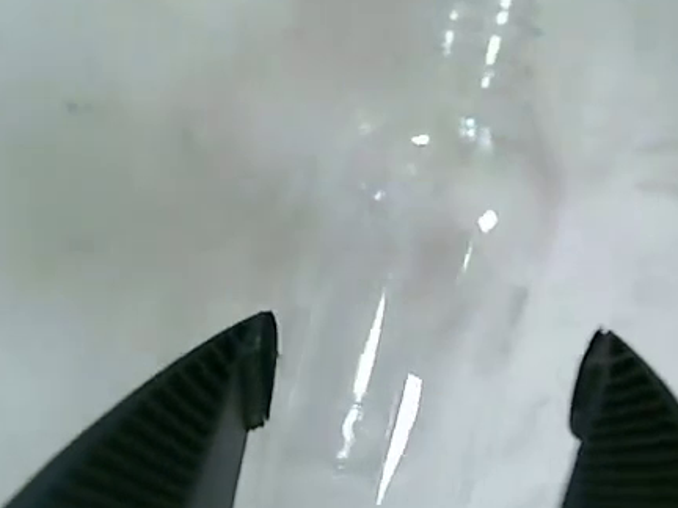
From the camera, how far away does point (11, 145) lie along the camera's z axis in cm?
13.5

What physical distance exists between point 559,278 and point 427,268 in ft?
0.089

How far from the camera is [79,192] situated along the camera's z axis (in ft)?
0.456

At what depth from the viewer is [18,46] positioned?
5.01 inches

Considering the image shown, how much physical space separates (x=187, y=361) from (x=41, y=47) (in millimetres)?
64

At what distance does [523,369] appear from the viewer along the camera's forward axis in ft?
0.510

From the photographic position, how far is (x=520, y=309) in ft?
0.491

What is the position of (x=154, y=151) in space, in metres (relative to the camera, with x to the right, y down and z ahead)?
(-0.036, -0.020, 0.135)

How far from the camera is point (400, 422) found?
161 millimetres

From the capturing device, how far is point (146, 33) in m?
0.126

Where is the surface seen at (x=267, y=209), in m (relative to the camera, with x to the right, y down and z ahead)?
(-0.014, -0.009, 0.140)

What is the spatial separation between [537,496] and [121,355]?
0.332 ft

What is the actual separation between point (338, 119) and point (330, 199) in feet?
0.053

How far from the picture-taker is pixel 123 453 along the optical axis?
9.6 cm

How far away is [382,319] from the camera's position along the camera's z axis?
5.92 inches

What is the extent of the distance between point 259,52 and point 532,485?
11.6 cm

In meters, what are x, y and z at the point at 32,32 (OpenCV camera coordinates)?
(-0.056, -0.040, 0.126)

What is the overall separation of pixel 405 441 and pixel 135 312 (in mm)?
67
